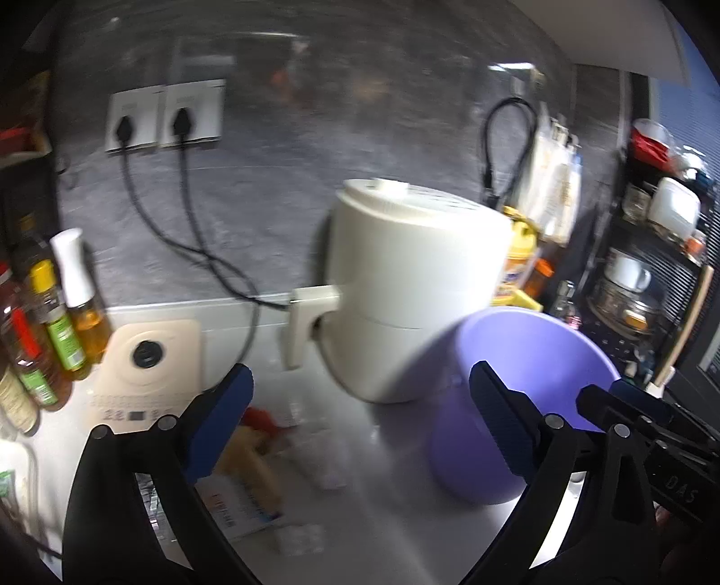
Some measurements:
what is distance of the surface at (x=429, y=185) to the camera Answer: 0.472 metres.
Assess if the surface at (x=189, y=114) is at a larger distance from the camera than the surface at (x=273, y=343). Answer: Nope.
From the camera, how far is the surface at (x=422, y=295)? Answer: 0.265 metres.
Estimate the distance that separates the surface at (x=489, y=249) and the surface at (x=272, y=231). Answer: 0.307 metres.
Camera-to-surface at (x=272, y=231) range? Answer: 0.405 metres.
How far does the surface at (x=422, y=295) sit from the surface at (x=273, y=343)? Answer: 0.268 metres.
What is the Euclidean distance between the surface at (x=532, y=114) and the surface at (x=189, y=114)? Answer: 0.683 metres.
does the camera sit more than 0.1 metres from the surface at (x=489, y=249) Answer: Yep.
